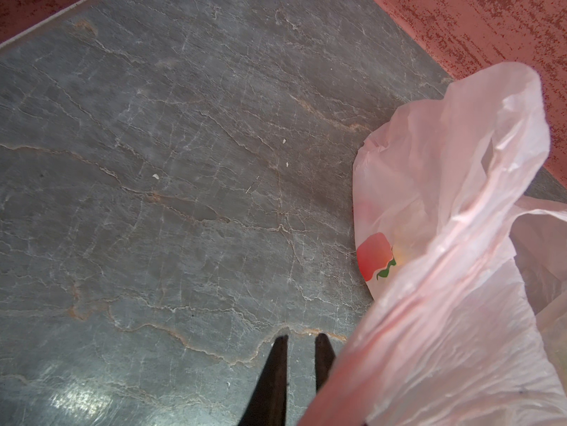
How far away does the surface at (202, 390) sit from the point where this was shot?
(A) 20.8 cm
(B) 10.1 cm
(A) 20.8 cm
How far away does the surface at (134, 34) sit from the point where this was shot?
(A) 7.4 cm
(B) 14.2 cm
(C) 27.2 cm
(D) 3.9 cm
(C) 27.2 cm
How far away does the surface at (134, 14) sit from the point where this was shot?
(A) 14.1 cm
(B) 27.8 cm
(B) 27.8 cm
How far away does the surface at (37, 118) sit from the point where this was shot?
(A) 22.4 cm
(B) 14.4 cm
(A) 22.4 cm
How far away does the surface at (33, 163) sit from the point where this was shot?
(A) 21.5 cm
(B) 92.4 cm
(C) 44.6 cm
(A) 21.5 cm
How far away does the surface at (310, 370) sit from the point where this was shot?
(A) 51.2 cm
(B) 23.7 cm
(B) 23.7 cm
